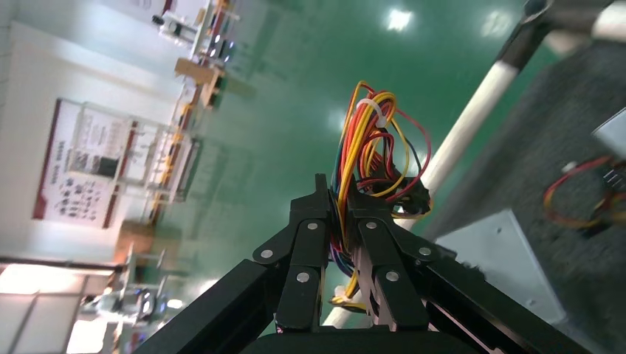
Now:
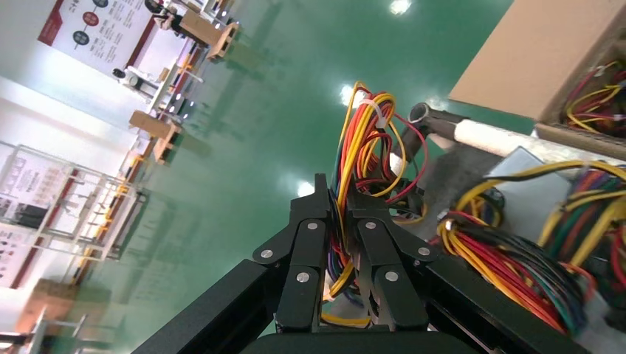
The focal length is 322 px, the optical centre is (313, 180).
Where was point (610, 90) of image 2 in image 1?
out of view
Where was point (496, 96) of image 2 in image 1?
out of view
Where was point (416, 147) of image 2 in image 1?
[528, 52]
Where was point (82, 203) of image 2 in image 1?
[145, 152]
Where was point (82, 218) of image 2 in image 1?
[148, 166]
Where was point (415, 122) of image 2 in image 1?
[530, 21]
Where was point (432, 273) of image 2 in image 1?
on the gripper
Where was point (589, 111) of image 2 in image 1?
out of view
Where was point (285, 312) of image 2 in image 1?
on the gripper
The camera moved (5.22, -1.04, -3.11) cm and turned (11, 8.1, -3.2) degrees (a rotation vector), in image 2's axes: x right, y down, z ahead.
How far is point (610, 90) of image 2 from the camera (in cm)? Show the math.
In image 1: out of view, so can't triangulate
Estimated depth ≈ 30.9 cm
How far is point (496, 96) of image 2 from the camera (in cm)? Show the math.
In image 1: out of view, so can't triangulate
Estimated depth ≈ 38.1 cm
